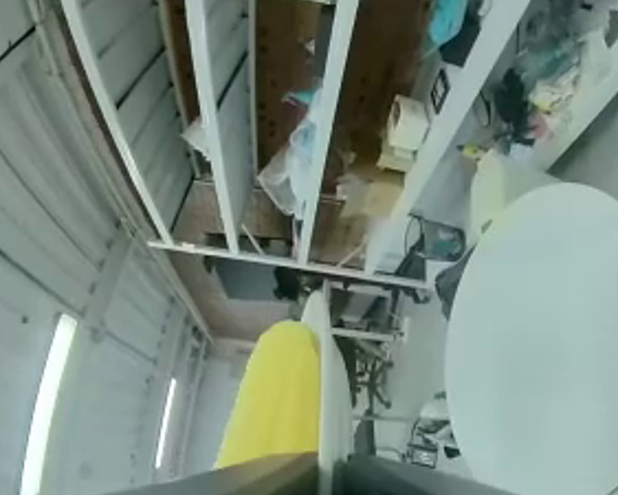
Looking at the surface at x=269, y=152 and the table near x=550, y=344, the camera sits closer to the table near x=550, y=344.
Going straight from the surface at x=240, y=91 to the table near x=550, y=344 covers 1.61 meters.
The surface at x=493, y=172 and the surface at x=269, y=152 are 1.40 meters apart.
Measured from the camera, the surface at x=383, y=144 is 1.32 meters away.
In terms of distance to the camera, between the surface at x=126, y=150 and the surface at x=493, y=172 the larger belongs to the surface at x=126, y=150.
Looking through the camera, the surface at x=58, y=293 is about 2.31 meters away.
